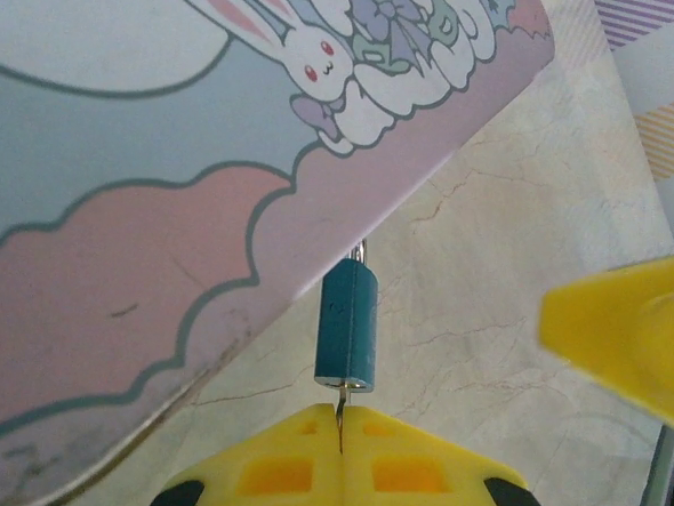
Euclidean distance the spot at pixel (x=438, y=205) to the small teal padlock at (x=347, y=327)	5 in
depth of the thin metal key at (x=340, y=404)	4 in
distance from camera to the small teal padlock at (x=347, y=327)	3 in
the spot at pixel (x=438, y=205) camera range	8 in
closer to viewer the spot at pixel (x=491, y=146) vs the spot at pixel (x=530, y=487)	the spot at pixel (x=530, y=487)
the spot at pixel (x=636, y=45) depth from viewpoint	22 in
